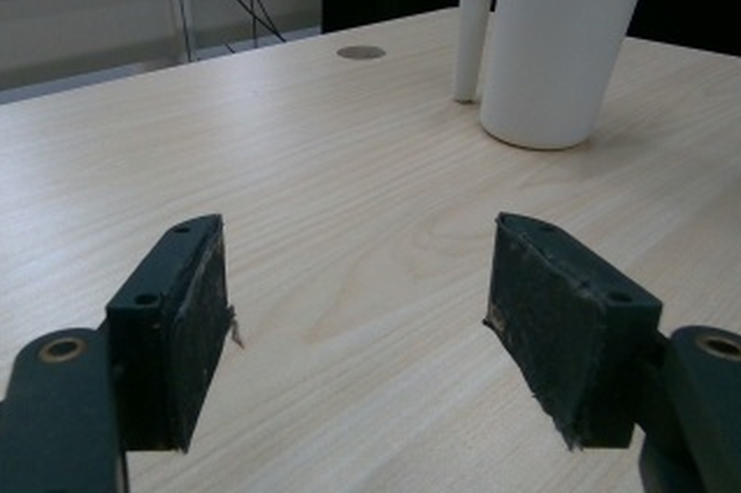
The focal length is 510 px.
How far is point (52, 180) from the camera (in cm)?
28.7
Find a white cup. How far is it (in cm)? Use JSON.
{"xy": [565, 8], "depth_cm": 25.8}
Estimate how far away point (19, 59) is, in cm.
129.7
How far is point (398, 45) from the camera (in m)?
0.512
